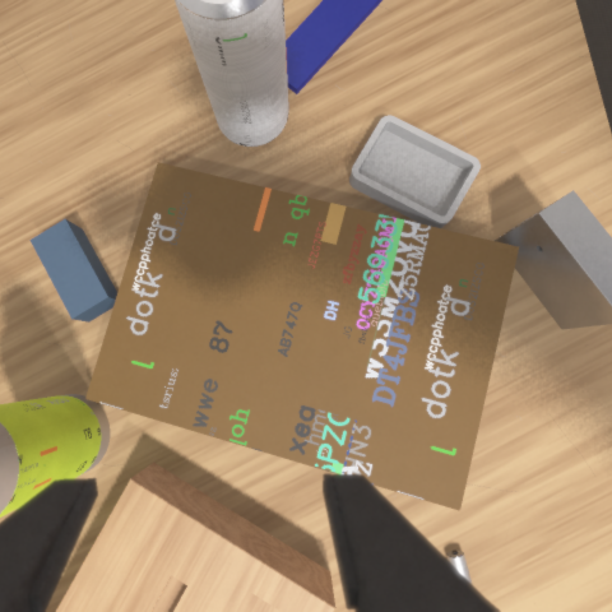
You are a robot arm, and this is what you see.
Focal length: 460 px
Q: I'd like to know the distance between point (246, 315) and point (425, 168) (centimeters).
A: 16.1
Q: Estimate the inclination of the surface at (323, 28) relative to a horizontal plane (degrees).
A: 0
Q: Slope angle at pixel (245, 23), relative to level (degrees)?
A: 90
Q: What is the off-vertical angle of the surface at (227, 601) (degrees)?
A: 90
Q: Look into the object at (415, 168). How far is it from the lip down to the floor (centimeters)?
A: 1.3
